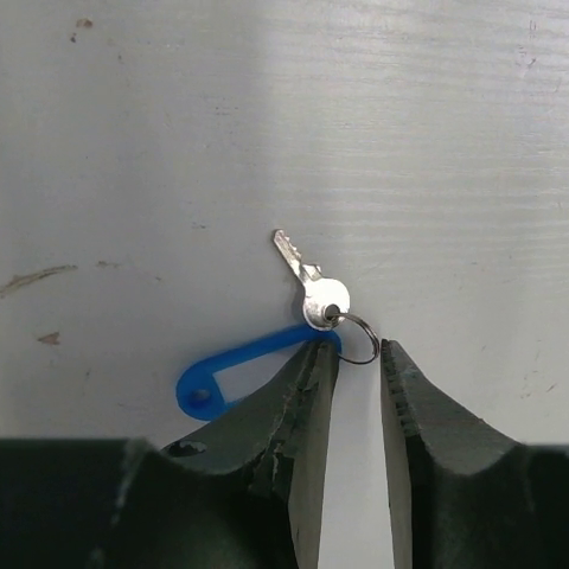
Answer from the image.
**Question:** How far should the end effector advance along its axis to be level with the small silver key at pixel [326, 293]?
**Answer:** 1.2 cm or so.

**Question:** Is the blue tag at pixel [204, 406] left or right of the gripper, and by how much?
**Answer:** Something like 4.4 cm left.

